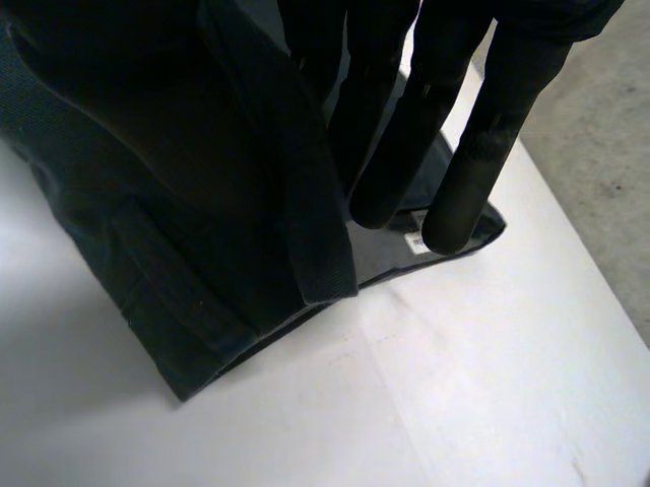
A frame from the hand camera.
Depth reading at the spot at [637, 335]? 22.4 inches
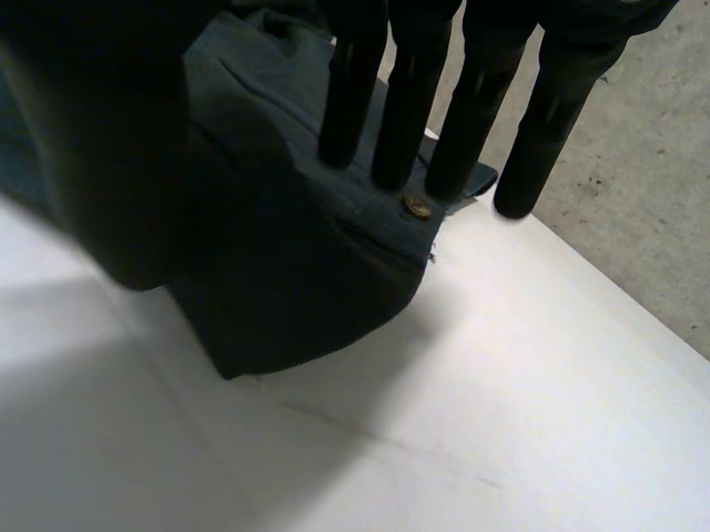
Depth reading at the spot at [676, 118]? 18.5 inches
